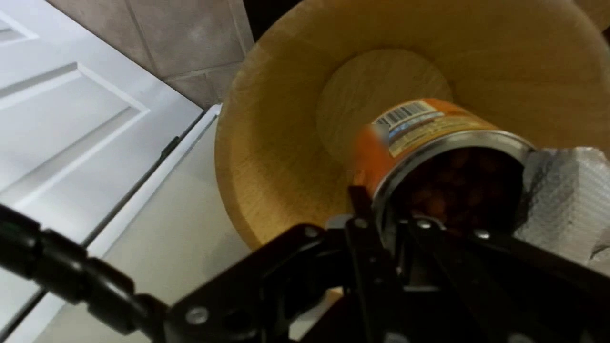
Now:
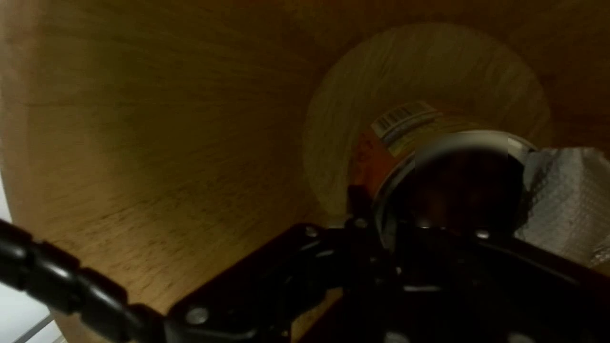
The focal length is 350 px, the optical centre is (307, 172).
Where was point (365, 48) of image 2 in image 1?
[357, 61]
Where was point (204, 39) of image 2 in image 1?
[291, 73]
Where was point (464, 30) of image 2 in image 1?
[411, 56]
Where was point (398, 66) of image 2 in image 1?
[375, 72]
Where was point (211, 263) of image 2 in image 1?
[279, 183]
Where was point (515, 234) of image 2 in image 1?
moved
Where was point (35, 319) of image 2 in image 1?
[85, 237]
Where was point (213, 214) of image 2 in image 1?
[279, 157]
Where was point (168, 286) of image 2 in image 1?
[265, 193]
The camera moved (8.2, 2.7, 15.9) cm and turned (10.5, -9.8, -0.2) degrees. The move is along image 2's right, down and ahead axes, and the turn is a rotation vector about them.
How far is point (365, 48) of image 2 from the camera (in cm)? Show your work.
Match in image 1: (357, 61)
Lens distortion: small
Corrected for the turn = (357, 61) rotated by (-10.5, 9.8, 0.2) degrees = (417, 126)
Shift in y = 126 - 48 = 78 px
Pixels from centre = 126 - 172 = -46 px
Depth = (focal length * move down - pixels from centre * move ahead) / shift = (350 * 2.7 - (-46) * 15.9) / 78 = (945 - (-731.4)) / 78 = 1676.4 / 78 = 21.5 cm
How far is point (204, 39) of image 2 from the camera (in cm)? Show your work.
Match in image 1: (291, 73)
Lens distortion: small
Corrected for the turn = (291, 73) rotated by (-10.5, 9.8, 0.2) degrees = (351, 139)
Shift in x = 351 - 204 = 147 px
Pixels from centre = 351 - 307 = 44 px
Depth = (focal length * move right - pixels from centre * move ahead) / shift = (350 * 8.2 - 44 * 15.9) / 147 = (2870 - 699.6) / 147 = 2170.4 / 147 = 14.8 cm
